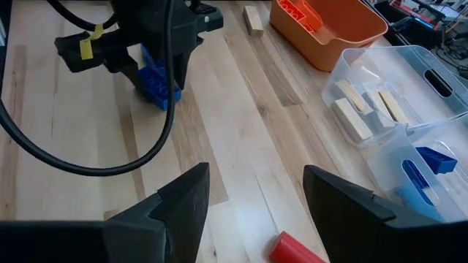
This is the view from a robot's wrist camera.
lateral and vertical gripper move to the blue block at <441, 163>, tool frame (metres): right: 0.278 / down: 0.102
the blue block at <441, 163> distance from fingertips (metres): 0.358
